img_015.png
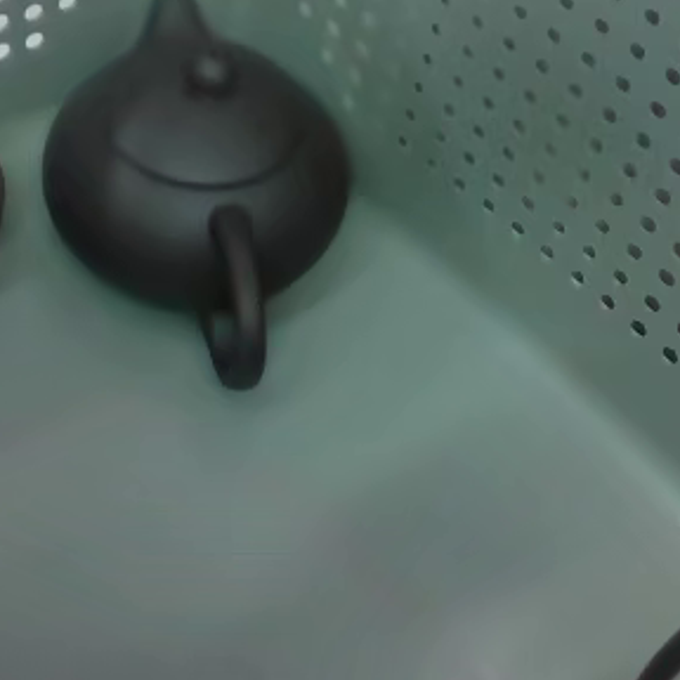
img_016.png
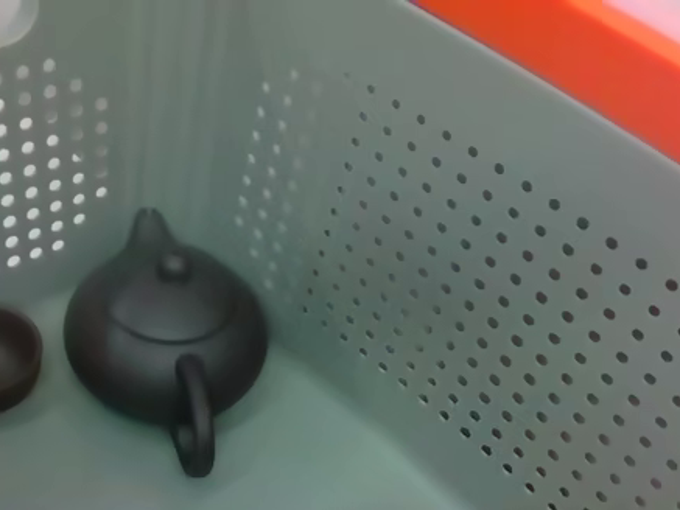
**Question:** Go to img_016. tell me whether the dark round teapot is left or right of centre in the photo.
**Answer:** left

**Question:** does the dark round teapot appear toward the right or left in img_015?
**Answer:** left

